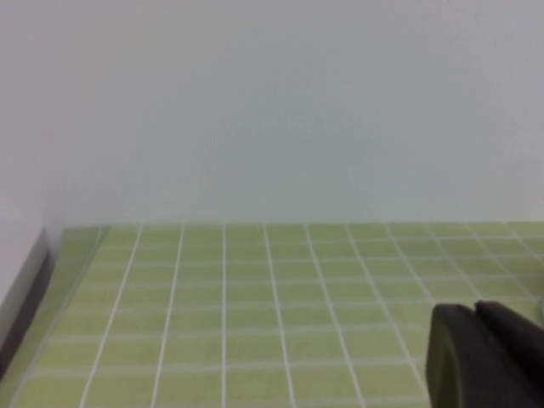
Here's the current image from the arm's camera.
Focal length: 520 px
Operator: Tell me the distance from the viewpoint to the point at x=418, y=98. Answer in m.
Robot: 0.531
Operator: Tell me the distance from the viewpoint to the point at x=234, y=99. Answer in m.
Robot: 0.515
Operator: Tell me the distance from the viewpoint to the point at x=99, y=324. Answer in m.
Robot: 0.415
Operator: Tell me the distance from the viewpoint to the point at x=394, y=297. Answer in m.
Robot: 0.468
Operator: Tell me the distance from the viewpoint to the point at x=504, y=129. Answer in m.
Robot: 0.554
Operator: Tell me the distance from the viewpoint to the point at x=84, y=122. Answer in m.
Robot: 0.511
